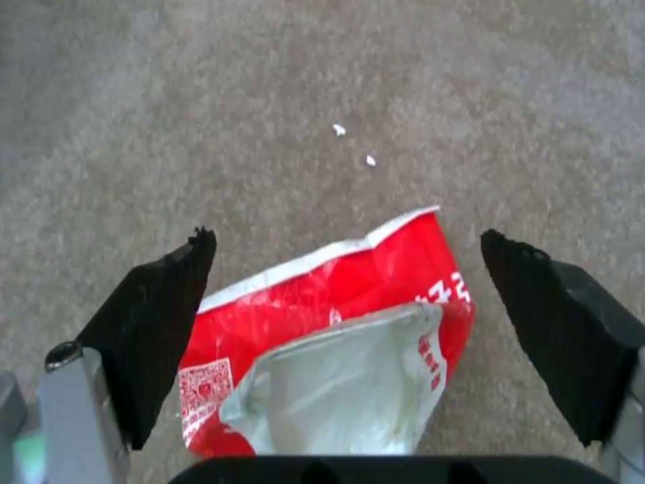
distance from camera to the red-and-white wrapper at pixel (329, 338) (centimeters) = 13
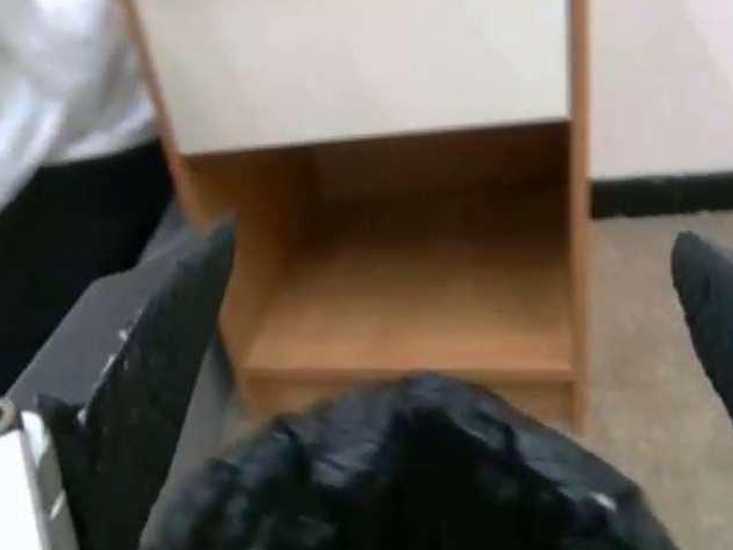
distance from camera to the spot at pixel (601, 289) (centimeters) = 73
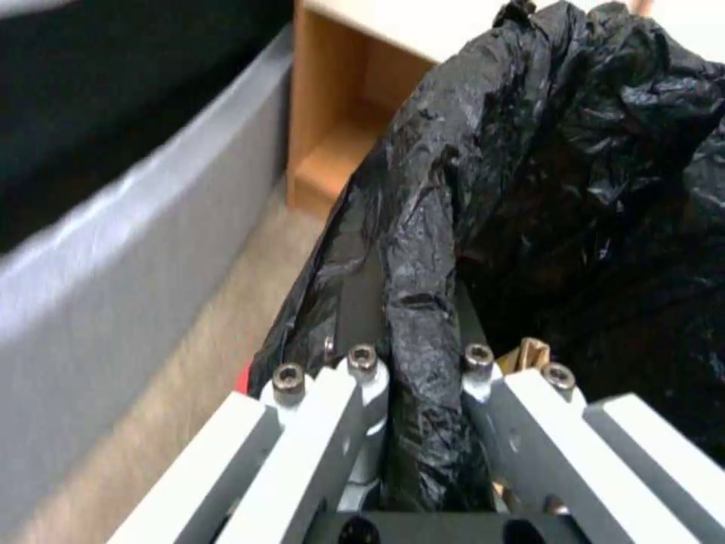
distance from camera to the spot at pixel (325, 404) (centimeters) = 8
